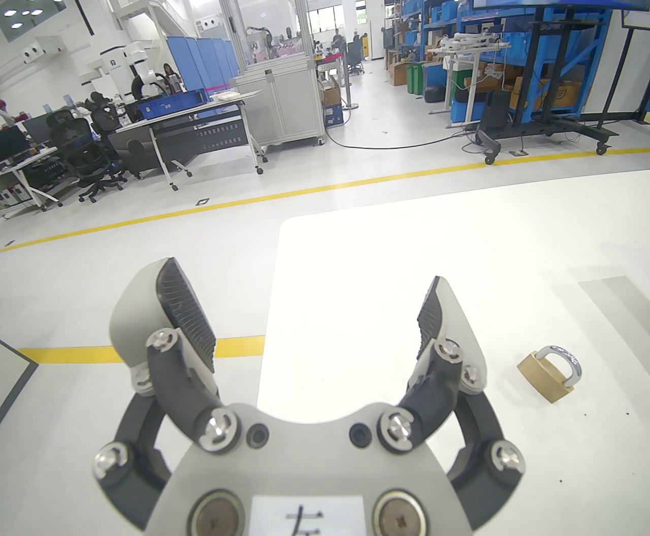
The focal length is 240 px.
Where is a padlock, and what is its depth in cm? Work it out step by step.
Location: (542, 374)
Edges: (535, 388), (570, 352)
Span in pixels = √((570 - 535)² + (388 - 352)²) = 50 px
True span ≈ 4.9 cm
Distance from the camera = focal length × true span / span in pixels = 240 × 4.9 / 50 = 23.5 cm
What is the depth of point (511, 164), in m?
1.894
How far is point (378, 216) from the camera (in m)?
0.476
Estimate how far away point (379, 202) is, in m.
1.899
